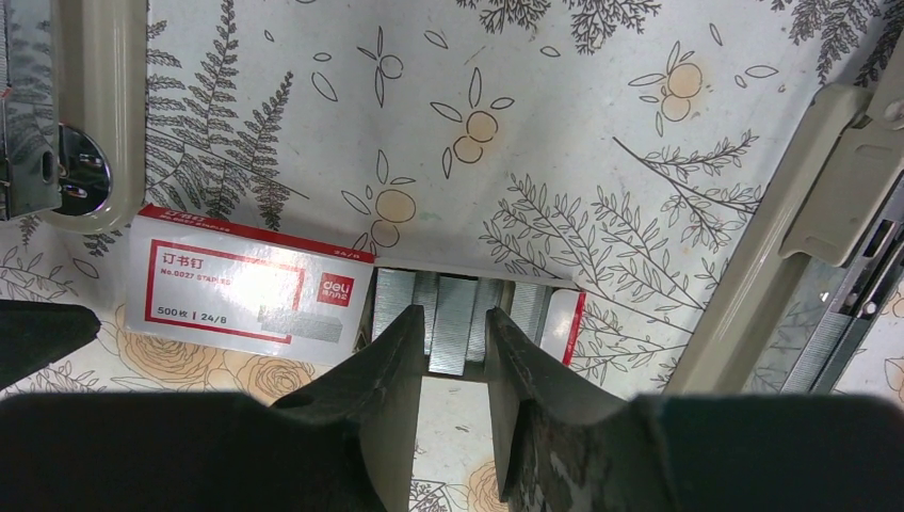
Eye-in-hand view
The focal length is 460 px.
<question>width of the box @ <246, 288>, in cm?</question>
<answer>Width-wise, the box @ <246, 288> comes in at 4.0 centimetres.</answer>
